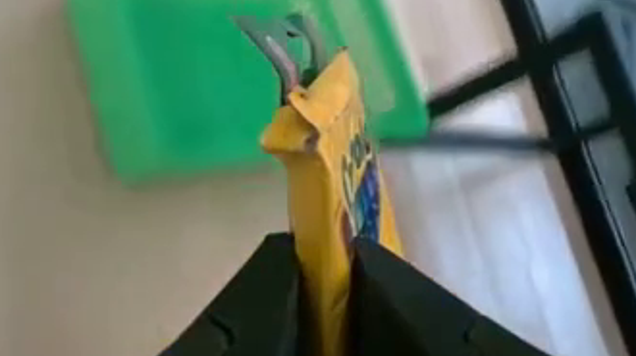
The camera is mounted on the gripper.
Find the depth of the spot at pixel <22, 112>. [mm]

229

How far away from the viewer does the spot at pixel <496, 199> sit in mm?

433

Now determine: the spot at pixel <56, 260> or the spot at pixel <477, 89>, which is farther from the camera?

spot at pixel <477, 89>

